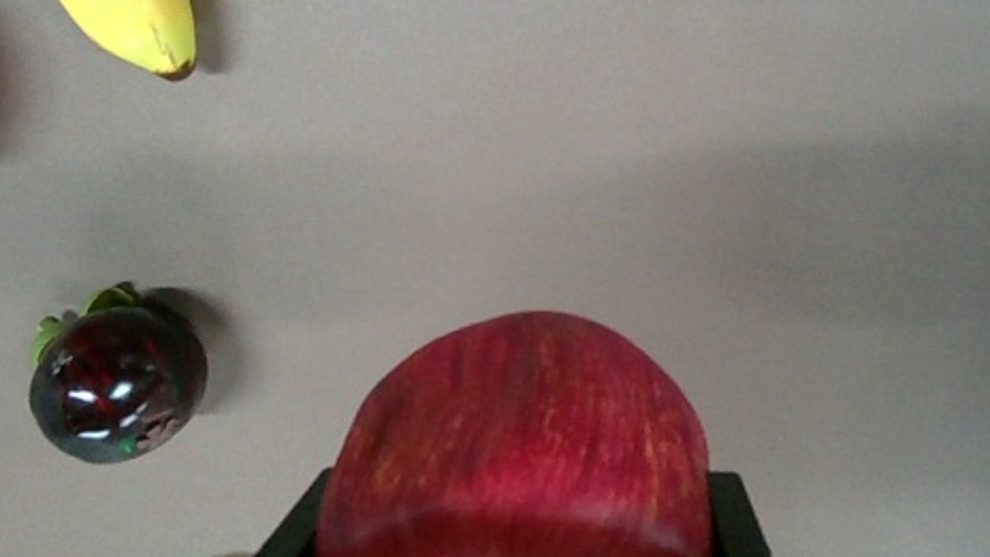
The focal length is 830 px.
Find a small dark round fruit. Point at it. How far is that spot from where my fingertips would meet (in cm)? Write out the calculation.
Where the fingertips would meet: at (528, 533), depth ≈ 16.4 cm
Small dark round fruit: at (120, 376), depth ≈ 30.2 cm
Ahead = object depth - fingertip depth = 30.2 - 16.4 = 13.8 cm
Right of the fingertips ≈ -15.9 cm
Down from the fingertips ≈ -0.5 cm
Straight-line distance = √(ahead² + right² + down²) = √(13.8² + (-15.9)² + (-0.5)²) = 21.1 cm
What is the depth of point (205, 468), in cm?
37.2
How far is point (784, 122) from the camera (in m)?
0.302
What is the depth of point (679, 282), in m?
0.328
